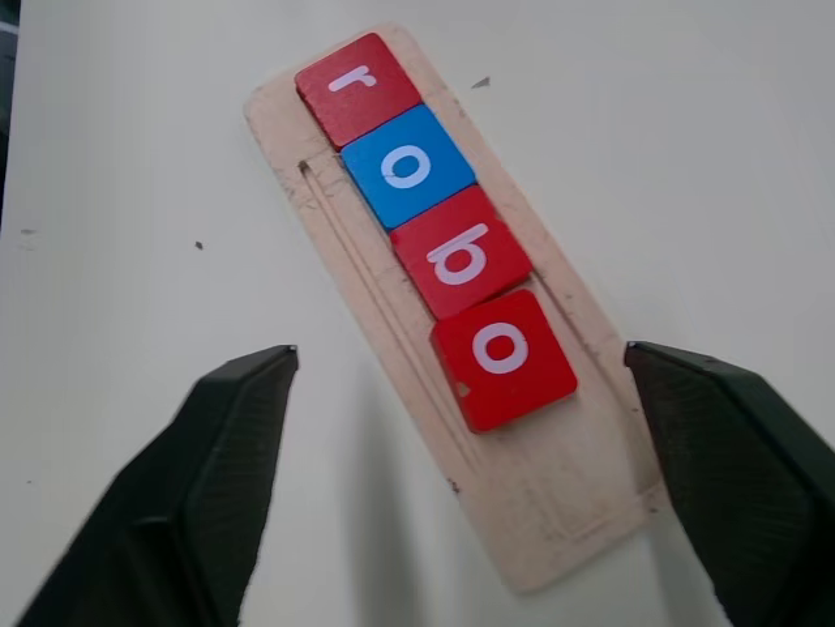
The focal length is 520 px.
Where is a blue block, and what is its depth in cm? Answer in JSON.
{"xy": [407, 166], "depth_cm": 15.2}
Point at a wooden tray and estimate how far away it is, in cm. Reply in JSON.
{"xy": [555, 486], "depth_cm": 13.2}
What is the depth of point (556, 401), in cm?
13.6
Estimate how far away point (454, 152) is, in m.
0.151
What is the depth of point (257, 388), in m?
0.080
